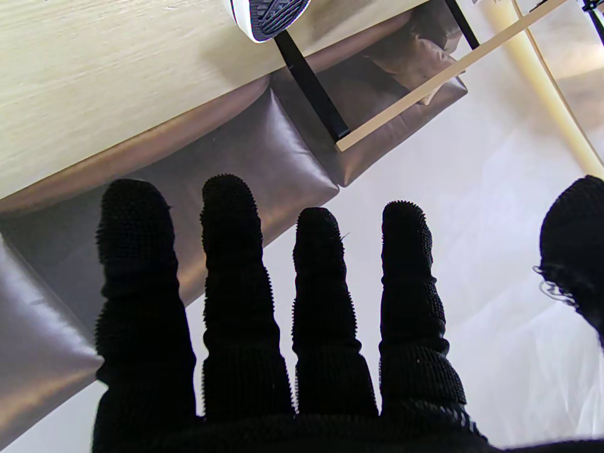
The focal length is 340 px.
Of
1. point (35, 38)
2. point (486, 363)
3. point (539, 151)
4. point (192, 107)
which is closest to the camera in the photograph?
point (35, 38)

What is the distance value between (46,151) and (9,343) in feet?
0.717

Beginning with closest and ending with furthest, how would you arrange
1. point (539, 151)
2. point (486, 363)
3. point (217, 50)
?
point (217, 50)
point (486, 363)
point (539, 151)

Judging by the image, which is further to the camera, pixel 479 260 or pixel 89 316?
pixel 479 260

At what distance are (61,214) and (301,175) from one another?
0.329 meters

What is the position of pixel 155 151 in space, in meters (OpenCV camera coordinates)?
(-0.202, -0.103, 0.475)

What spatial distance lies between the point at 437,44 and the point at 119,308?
0.793 m

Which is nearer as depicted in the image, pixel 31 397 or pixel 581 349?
pixel 31 397

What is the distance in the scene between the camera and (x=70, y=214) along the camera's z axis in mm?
425

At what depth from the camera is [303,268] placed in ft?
0.406

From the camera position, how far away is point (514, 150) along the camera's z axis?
2.354 feet

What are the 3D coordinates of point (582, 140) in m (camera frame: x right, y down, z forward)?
(0.682, -0.209, 0.815)

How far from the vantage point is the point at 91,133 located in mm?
373

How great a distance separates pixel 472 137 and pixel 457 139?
1.52 inches

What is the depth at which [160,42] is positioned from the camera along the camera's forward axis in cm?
29.8

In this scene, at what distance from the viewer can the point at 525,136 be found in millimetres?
742

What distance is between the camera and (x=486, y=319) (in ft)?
1.983

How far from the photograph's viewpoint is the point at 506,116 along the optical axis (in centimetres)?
73.2

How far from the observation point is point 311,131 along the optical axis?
0.574 m

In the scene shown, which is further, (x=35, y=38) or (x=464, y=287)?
(x=464, y=287)

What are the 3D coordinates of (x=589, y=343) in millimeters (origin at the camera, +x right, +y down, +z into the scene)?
(576, 235, 674)

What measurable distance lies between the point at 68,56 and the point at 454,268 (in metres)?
0.598

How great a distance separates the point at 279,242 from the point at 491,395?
1.463 feet
